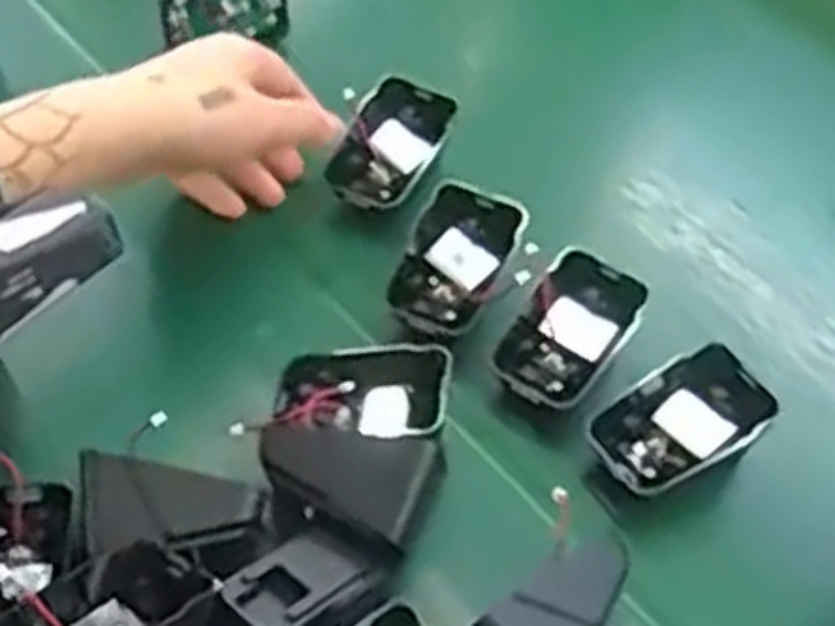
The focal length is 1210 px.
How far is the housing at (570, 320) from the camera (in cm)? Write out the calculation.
Opposite edges: (609, 265), (523, 402)
True size: about 6.9 cm
Size in pixels = sqrt((609 - 523)^2 + (402 - 265)^2) = 162 px
Depth = focal length * true size / size in pixels = 1210 * 6.9 / 162 = 51.5 cm
